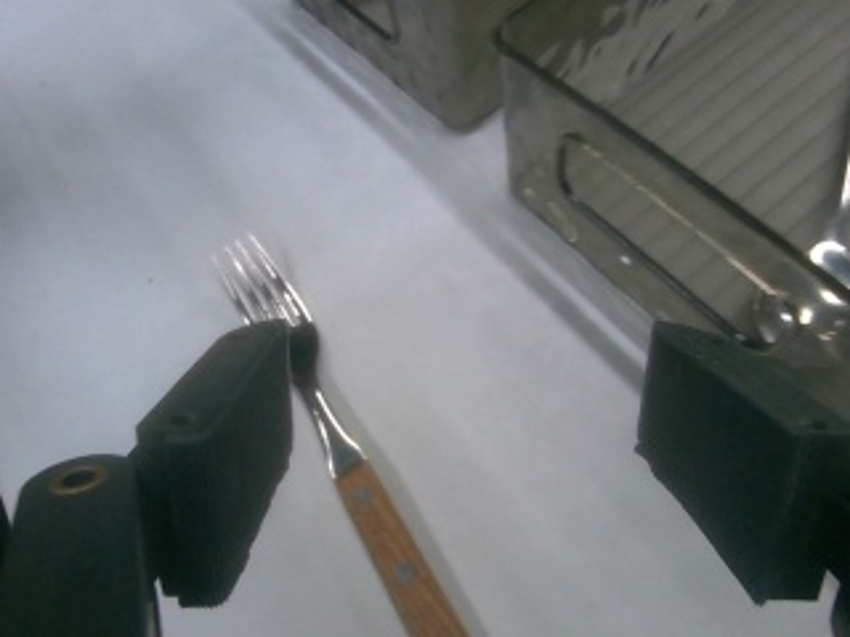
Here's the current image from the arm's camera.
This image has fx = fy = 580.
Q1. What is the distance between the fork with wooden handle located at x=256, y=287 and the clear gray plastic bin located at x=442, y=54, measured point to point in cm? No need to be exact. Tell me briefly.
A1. ~12 cm

